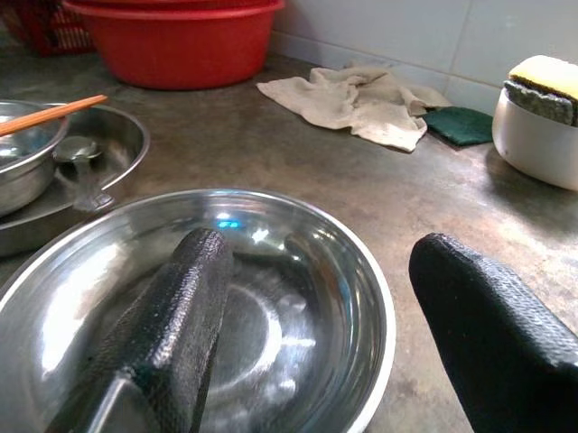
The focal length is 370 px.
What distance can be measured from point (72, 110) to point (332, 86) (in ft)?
0.995

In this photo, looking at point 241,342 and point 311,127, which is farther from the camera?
point 311,127

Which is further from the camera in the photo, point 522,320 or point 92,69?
point 92,69

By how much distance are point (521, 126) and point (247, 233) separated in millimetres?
238

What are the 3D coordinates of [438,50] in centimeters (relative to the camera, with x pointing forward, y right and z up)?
(43.4, 17.5, 19.2)

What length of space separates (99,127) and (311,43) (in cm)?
38.2

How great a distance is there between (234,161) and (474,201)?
0.644ft

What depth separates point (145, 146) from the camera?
0.825 ft

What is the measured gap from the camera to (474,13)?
392 mm

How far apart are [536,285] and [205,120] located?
0.321 meters

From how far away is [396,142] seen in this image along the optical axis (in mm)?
354

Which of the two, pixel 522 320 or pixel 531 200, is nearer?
pixel 522 320

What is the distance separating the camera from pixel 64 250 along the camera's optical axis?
170mm

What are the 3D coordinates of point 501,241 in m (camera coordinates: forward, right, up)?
(0.242, 0.140, -0.020)

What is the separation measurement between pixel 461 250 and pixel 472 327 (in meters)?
0.019

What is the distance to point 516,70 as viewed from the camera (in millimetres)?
283

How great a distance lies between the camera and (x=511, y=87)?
0.285 meters

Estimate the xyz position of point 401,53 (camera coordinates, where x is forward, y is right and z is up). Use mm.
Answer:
(468, 141, 203)

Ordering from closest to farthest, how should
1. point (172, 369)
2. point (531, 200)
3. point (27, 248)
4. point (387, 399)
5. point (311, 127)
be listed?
point (172, 369) < point (387, 399) < point (27, 248) < point (531, 200) < point (311, 127)

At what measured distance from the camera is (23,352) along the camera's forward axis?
0.455ft

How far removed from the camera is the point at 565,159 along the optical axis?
27.2 cm

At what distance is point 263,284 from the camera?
19.3 centimetres

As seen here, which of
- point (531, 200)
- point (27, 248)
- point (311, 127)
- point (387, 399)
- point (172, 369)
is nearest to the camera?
point (172, 369)
